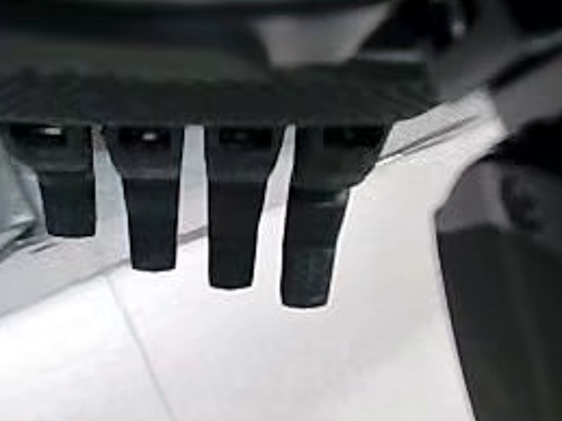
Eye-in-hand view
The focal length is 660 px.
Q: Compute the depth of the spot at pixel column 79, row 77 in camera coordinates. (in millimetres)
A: approximately 66 millimetres
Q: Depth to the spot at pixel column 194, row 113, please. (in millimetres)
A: approximately 79 millimetres
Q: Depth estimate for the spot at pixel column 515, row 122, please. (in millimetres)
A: approximately 67 millimetres
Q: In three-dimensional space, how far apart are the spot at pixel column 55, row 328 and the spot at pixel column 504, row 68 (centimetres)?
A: approximately 62.8 centimetres
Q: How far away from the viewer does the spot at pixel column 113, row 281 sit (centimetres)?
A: approximately 69.6 centimetres
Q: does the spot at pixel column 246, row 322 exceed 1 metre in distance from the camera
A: no
